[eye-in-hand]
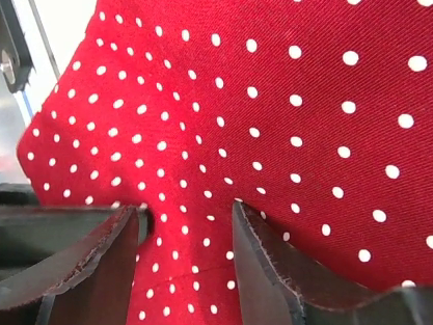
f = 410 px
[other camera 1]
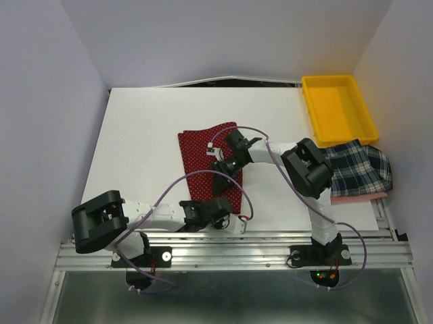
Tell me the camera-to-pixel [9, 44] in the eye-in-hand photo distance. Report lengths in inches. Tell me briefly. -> Close to 11.5 inches.
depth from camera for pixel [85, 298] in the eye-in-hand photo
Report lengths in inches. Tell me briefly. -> I'd estimate 3.1 inches.
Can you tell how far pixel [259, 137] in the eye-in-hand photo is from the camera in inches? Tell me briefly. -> It's about 4.6 inches away.
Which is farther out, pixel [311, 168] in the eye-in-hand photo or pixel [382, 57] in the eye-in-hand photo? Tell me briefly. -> Pixel [311, 168] in the eye-in-hand photo is the farther one.
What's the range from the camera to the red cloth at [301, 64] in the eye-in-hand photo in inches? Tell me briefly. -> Its depth is about 4.0 inches.
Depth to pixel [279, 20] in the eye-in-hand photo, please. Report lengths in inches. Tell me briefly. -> Around 4.0 inches.
